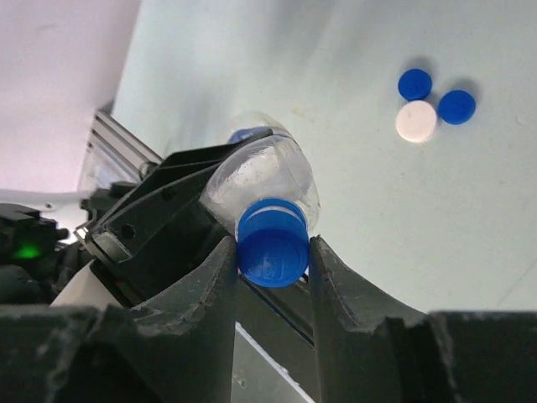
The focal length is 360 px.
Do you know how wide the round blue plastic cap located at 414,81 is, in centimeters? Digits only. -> 3.1
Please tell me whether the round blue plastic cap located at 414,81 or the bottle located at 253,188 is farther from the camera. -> round blue plastic cap
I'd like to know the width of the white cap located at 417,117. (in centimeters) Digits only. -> 3.7
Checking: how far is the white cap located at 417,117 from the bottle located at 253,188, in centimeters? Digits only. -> 23.0
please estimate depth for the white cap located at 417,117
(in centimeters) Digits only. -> 34.5
